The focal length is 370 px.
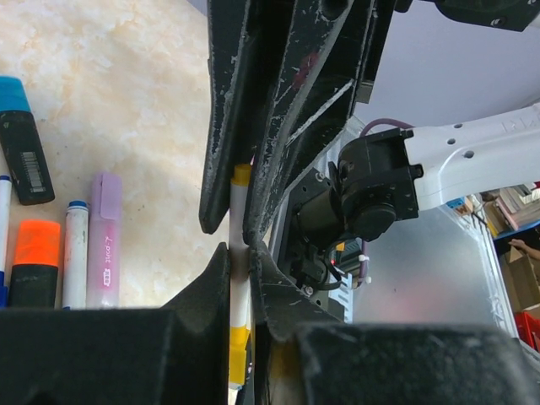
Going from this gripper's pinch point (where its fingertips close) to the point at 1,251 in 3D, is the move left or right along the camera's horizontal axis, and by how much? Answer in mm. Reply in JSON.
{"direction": "left", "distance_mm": 164}

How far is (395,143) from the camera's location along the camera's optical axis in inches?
13.97

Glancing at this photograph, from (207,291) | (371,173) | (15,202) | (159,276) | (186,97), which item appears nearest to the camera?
(207,291)

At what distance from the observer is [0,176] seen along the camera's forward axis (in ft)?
0.797

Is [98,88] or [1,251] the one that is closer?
[1,251]

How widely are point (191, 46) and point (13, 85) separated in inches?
9.76

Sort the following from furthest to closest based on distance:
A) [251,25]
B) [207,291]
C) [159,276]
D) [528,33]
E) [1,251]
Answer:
[528,33]
[159,276]
[1,251]
[251,25]
[207,291]

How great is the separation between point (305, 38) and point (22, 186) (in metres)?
0.236

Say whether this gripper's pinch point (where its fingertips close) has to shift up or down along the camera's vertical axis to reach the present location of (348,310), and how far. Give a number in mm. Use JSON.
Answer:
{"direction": "down", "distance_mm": 108}

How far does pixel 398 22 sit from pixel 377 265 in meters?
0.362

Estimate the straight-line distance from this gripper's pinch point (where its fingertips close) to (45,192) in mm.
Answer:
190

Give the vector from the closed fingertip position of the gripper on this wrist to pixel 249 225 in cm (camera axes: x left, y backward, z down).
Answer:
(-0.4, 2.4, -1.1)

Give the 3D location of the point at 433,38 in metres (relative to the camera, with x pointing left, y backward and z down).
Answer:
(-0.245, -0.565, -0.247)

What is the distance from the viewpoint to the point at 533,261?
3.332 meters

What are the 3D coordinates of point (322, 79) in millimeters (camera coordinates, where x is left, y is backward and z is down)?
(-21, -147, -49)

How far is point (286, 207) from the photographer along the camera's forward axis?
0.441 metres

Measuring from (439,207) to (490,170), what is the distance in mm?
462

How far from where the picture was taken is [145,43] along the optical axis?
41.3 cm

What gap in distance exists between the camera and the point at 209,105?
44.1 centimetres

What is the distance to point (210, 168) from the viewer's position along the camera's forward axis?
12.2 cm

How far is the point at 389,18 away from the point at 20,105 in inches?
10.58

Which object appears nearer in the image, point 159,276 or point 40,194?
point 40,194

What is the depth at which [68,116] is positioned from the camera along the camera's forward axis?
30.8 cm

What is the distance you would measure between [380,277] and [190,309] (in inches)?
18.59

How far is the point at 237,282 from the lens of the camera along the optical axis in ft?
0.462

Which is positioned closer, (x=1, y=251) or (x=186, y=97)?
(x=1, y=251)

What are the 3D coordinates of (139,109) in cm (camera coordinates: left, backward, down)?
(13.5, -36.6, -9.6)
